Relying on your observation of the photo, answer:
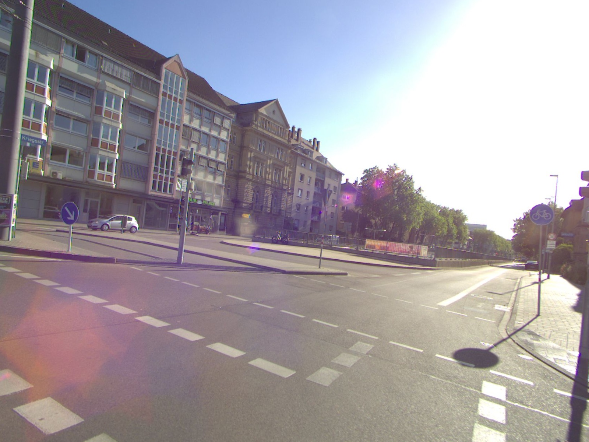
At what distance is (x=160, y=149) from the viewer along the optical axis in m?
40.9

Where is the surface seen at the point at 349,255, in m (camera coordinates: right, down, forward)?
(4.34, 2.60, 28.56)

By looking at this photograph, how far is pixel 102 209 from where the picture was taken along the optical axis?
4091 cm

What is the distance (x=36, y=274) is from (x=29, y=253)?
2.70 meters

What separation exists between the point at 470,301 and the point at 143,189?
36.1 meters

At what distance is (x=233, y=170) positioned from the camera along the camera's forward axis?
54622 millimetres

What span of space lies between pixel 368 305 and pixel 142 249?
9640 millimetres

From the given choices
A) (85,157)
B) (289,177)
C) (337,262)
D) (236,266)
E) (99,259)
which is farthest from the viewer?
(289,177)

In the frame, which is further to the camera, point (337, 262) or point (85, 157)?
point (85, 157)

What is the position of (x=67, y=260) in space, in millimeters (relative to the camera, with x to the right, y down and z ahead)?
(-5864, 984, 9242)

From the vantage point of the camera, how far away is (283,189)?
6266cm

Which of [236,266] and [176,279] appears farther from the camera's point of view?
[236,266]

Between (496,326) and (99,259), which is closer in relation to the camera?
(496,326)

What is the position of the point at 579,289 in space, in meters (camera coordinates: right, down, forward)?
(17.57, 4.06, 22.63)

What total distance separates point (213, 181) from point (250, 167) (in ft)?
27.1

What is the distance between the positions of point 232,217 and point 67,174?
24700 mm

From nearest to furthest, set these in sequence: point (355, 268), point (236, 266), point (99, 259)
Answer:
1. point (99, 259)
2. point (236, 266)
3. point (355, 268)

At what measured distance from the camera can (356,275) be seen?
16026 millimetres

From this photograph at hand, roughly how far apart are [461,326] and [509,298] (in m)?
8.76

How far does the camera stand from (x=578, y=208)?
66.3 m

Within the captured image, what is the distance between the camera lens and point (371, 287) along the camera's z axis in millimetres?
12375

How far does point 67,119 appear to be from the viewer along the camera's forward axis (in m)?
33.0

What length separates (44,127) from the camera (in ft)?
103
